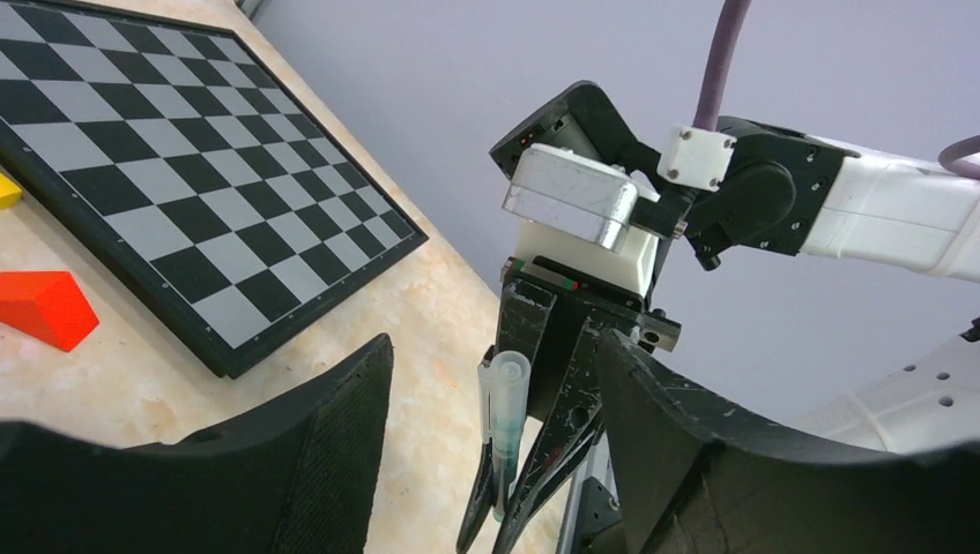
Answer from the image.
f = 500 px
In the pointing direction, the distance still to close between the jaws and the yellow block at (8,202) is 12.4 cm.
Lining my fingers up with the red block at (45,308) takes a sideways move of 21.9 cm left.
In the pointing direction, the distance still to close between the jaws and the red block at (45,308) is 6.1 cm.
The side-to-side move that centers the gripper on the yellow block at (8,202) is 26.9 cm left.
